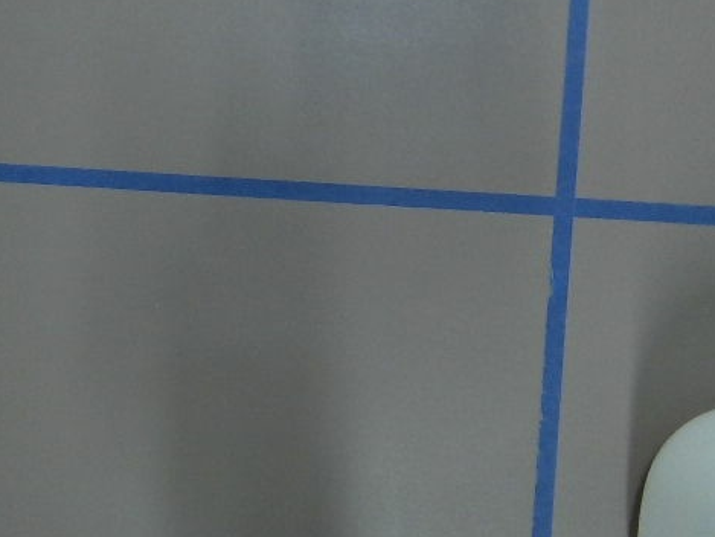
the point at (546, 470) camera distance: 36.5 cm.
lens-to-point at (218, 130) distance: 37.3 cm.
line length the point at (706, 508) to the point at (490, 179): 18.0 cm.
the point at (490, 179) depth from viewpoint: 36.9 cm.
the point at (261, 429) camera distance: 36.9 cm.
